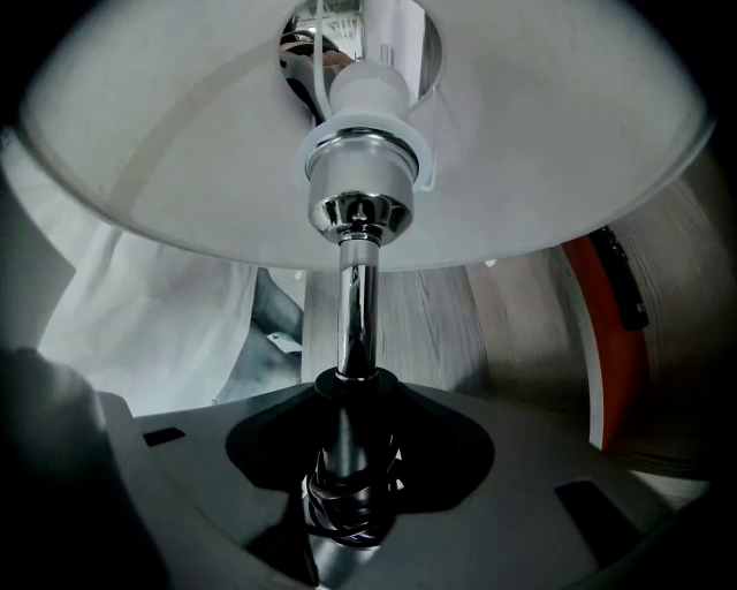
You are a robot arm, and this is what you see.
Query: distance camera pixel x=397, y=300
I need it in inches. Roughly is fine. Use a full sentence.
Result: From where the picture was taken, pixel x=397, y=300 is about 17 inches away.
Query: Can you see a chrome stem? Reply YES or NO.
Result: YES.
